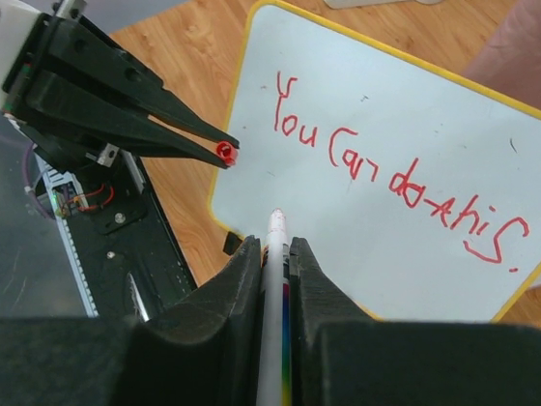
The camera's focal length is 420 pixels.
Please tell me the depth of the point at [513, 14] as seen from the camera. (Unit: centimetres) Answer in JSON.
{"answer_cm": 39.4}
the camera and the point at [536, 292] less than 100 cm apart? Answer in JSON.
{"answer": true}
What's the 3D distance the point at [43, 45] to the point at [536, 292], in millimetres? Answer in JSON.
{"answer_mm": 556}
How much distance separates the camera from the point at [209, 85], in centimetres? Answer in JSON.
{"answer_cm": 66.7}
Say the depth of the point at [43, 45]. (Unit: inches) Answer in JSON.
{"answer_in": 9.0}
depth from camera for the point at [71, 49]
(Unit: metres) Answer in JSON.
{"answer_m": 0.230}
